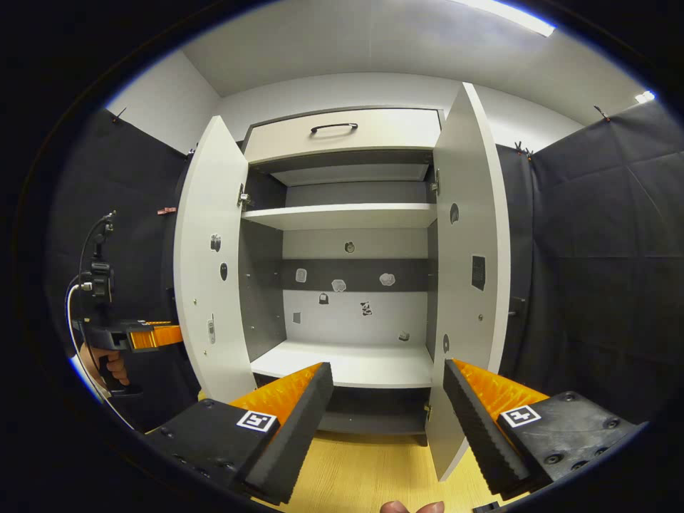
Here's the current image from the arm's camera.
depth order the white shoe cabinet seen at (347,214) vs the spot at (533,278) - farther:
The spot at (533,278).
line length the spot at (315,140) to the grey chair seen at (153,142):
Not in frame.
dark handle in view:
Yes.
